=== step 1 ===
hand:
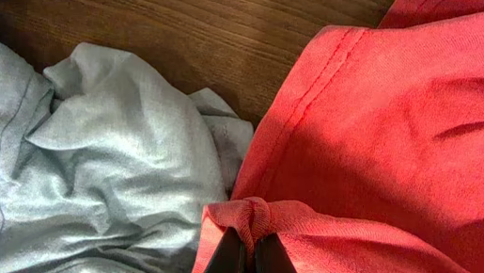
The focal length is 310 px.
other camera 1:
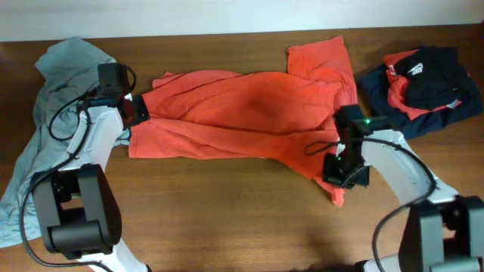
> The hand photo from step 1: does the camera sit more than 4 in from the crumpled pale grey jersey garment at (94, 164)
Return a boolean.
True
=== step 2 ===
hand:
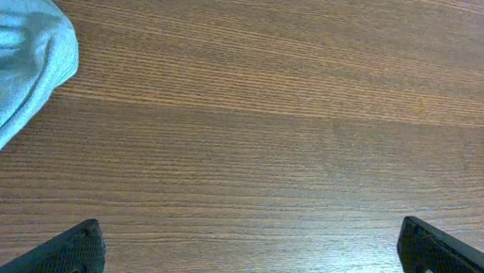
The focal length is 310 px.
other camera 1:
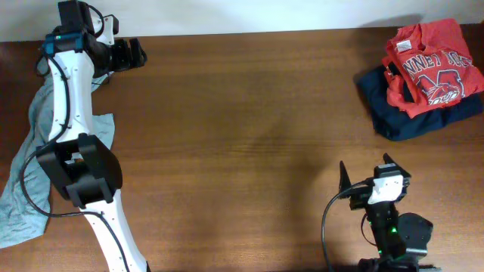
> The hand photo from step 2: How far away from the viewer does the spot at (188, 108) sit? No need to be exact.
Approx. 9 in.
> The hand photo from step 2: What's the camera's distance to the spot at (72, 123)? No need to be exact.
Approx. 9 in.
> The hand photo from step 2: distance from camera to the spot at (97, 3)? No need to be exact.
Approx. 9 in.
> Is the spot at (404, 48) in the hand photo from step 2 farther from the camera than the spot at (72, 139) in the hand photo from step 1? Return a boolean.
True
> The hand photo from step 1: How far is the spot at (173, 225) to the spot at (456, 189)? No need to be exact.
Approx. 6 in.
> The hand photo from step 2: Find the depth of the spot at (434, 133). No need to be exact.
Approx. 12 in.
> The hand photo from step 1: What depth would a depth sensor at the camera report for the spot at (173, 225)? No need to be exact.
Approx. 6 in.
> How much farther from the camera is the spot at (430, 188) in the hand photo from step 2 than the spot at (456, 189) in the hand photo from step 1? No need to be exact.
6 in.
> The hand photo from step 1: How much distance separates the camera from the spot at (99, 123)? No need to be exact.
Approx. 6 in.
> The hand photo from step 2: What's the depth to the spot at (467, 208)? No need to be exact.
Approx. 12 in.
